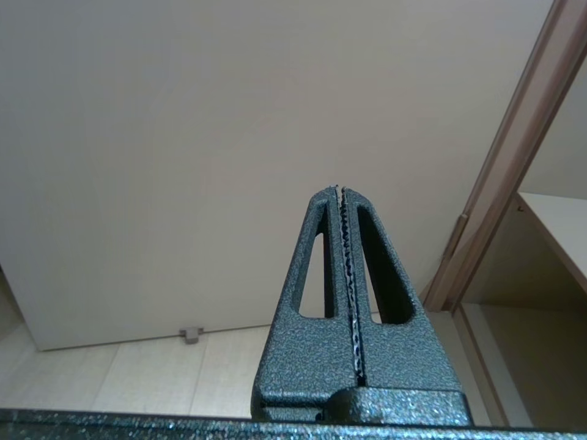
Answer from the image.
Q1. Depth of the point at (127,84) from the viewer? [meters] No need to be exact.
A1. That's 0.58 m.

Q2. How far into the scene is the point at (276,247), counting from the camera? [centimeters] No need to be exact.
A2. Maybe 81 cm.

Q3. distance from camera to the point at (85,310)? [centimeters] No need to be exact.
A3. Roughly 80 cm.

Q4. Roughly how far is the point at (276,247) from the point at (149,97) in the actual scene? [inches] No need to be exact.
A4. Best guess: 15 in.

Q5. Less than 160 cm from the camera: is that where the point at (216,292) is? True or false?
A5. True.

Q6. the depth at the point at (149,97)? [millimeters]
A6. It's 594 mm away.

